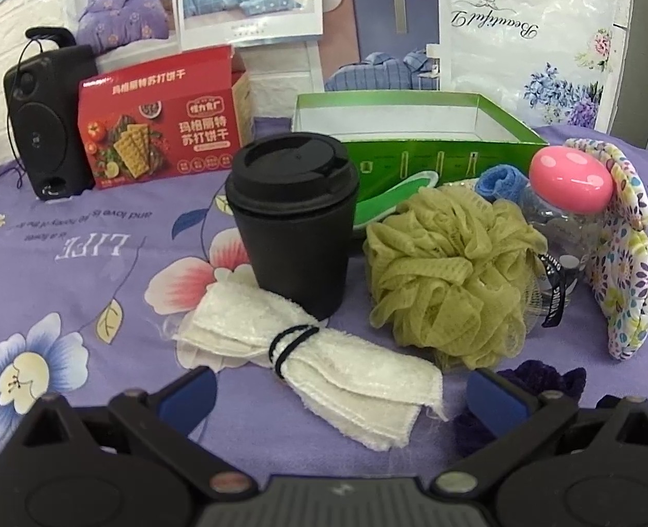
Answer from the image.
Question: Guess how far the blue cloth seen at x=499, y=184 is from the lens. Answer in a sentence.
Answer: From where the picture was taken, the blue cloth seen at x=499, y=184 is about 28.8 cm away.

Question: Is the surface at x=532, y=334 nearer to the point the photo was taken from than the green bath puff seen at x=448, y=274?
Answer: no

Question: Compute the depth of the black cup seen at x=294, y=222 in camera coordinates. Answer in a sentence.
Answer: The camera's distance to the black cup seen at x=294, y=222 comes out to 21.6 cm.

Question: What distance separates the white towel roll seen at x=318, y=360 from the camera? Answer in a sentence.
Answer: Along the camera's viewing axis, the white towel roll seen at x=318, y=360 is 22.1 cm out.

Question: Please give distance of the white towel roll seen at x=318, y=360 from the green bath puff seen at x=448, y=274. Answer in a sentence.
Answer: The vector from the white towel roll seen at x=318, y=360 to the green bath puff seen at x=448, y=274 has a length of 8.9 cm.

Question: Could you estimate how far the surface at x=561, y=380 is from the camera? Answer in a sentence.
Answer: From the lens, the surface at x=561, y=380 is about 17.1 cm away.

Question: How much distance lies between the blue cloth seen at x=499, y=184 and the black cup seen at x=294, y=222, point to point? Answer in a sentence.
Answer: The 3D distance between the blue cloth seen at x=499, y=184 and the black cup seen at x=294, y=222 comes to 18.1 cm.

